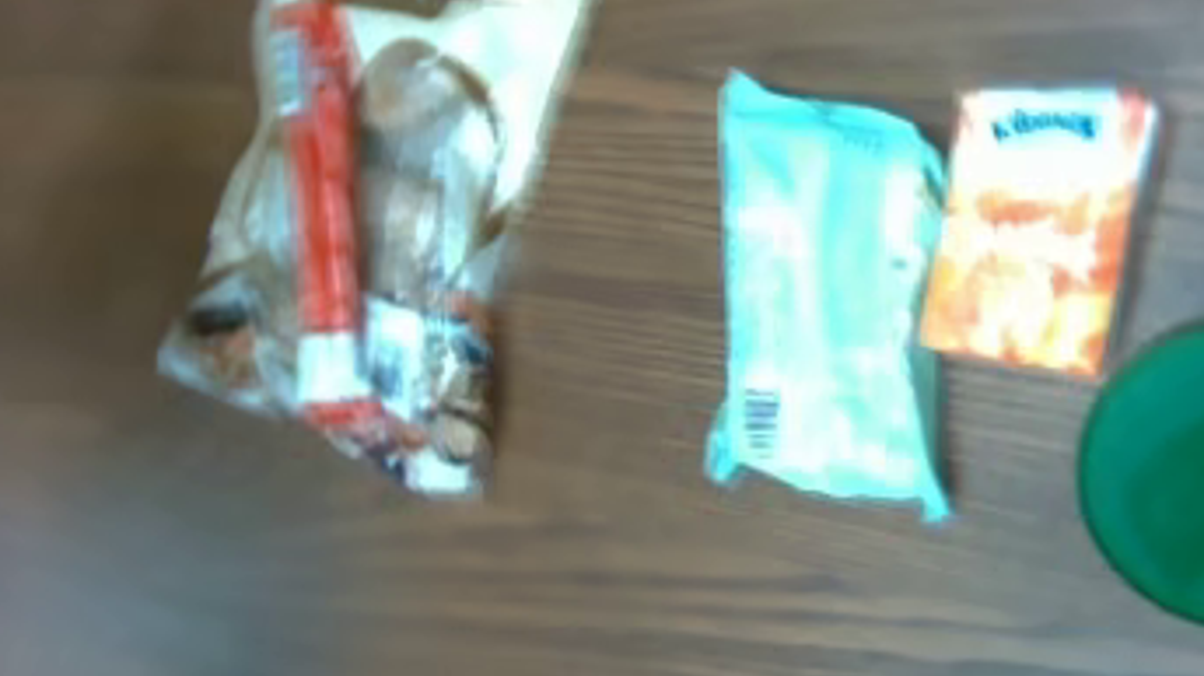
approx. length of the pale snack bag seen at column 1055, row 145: 75 mm.
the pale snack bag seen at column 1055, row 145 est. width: 47 mm.
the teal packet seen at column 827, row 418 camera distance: 344 mm.
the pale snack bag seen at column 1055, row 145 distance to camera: 299 mm.
